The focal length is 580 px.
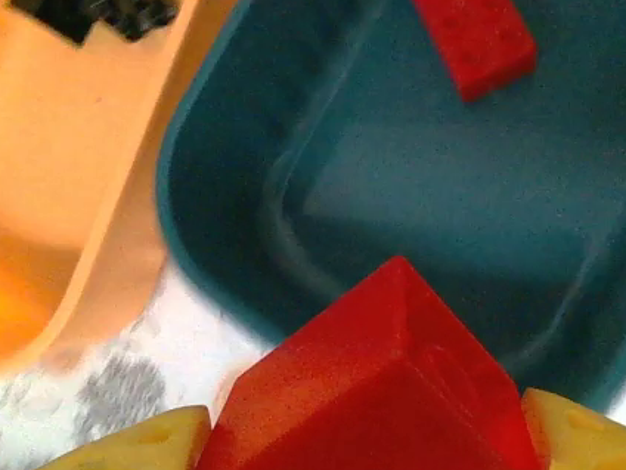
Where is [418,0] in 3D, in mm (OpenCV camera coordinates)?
(42, -94, 225)

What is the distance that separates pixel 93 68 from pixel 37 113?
0.126 ft

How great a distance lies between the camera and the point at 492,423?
6.8 cm

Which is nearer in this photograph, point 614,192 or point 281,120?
point 614,192

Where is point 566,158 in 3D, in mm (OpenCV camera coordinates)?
(99, -30, 218)

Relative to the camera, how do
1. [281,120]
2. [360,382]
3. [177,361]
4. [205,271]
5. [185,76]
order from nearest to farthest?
[360,382]
[205,271]
[185,76]
[281,120]
[177,361]

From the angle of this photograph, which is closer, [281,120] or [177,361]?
[281,120]

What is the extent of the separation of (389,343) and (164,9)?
25.6 cm

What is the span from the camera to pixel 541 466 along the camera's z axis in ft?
0.236

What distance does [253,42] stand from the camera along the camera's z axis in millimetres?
207

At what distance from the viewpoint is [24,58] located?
1.021 ft

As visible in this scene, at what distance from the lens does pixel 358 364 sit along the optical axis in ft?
0.211

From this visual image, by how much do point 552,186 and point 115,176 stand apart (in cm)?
16.3

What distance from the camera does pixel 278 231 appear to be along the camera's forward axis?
250 mm

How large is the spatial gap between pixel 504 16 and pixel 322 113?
0.084m

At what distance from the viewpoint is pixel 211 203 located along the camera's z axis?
0.218 meters

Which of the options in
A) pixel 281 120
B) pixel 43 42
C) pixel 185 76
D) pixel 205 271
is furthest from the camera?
pixel 43 42

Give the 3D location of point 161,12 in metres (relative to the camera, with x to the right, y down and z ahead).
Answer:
(-0.072, -0.106, 0.276)

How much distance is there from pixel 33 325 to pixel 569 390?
0.229 meters

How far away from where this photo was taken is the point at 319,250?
245 millimetres

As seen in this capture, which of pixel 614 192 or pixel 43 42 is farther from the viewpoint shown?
pixel 43 42

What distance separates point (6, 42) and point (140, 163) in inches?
6.34

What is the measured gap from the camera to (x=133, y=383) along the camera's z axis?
269mm
